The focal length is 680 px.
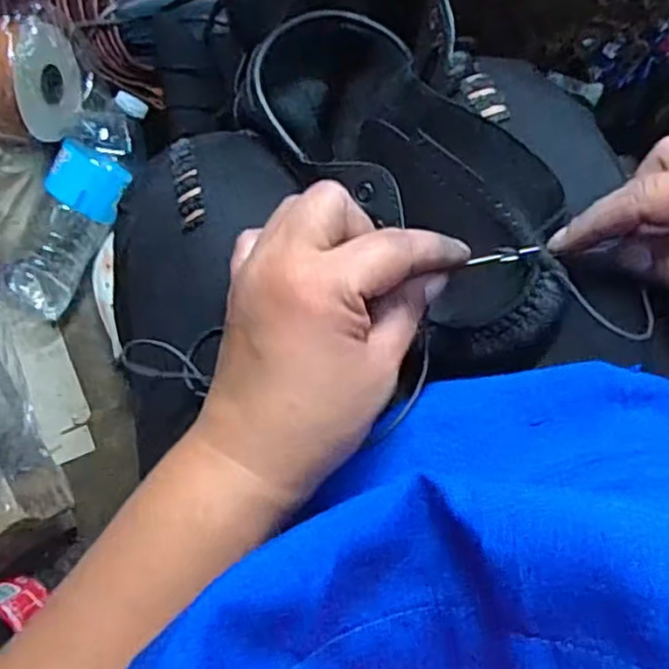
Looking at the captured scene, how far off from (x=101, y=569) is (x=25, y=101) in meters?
0.522

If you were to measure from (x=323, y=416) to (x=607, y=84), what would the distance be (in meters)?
0.603

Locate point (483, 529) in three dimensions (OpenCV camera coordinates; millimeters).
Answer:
(34, 44, 152)

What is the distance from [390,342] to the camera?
10.39 inches

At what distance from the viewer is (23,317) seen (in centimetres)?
74.3

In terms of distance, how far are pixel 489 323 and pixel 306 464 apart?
11.2cm

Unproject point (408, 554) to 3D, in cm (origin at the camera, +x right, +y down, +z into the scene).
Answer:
(1.8, 5.4, 16.4)

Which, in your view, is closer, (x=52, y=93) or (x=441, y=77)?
(x=441, y=77)

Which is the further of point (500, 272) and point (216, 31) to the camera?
point (216, 31)

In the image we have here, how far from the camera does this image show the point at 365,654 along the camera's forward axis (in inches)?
6.57

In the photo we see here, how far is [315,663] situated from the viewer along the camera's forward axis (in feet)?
0.519

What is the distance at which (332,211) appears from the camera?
0.863 feet

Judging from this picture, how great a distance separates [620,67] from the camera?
2.248 feet

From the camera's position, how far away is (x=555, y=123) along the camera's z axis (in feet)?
1.102

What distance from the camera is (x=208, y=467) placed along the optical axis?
0.799 ft

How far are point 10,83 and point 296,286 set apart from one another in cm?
51.5

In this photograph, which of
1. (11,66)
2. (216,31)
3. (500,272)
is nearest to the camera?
(500,272)

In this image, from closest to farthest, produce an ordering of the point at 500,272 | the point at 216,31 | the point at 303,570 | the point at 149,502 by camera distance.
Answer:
the point at 303,570 → the point at 149,502 → the point at 500,272 → the point at 216,31

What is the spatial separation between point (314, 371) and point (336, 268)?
0.037 meters

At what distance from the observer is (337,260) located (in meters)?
0.245

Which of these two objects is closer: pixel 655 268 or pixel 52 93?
pixel 655 268

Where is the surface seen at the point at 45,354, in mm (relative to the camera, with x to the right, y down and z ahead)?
(-318, 23, 756)
